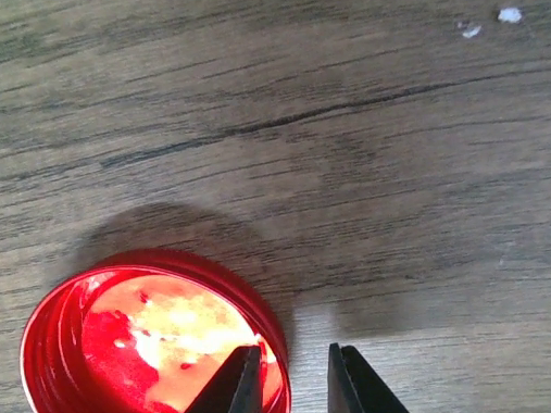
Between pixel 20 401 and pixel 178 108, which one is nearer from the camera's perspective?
pixel 178 108

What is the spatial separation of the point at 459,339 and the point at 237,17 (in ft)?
0.29

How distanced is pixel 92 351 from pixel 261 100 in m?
0.08

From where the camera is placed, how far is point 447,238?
0.308 ft

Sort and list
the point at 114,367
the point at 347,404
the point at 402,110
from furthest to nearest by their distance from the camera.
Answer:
the point at 114,367, the point at 402,110, the point at 347,404

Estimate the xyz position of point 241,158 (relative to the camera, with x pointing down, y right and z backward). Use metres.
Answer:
(-0.011, -0.007, -0.094)

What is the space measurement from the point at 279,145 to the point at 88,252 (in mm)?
54

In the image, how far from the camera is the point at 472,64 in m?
0.08

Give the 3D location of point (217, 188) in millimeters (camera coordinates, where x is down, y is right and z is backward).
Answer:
(-4, -13, -96)

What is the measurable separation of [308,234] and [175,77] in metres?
0.04

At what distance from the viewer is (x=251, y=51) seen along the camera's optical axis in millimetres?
87

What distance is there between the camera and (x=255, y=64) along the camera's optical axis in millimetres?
88

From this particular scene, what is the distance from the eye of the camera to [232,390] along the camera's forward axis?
69 mm

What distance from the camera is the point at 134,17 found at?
0.09 metres

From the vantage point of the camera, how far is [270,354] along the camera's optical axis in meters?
0.10

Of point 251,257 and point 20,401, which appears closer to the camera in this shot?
point 251,257

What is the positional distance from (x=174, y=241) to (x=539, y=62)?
86 millimetres

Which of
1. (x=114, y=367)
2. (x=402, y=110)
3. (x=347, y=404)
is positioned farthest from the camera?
(x=114, y=367)

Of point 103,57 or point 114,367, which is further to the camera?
point 114,367

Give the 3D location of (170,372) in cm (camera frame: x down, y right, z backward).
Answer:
(4.3, -2.7, -11.0)

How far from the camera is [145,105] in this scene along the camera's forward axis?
93 mm

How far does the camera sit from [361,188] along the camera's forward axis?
0.09m
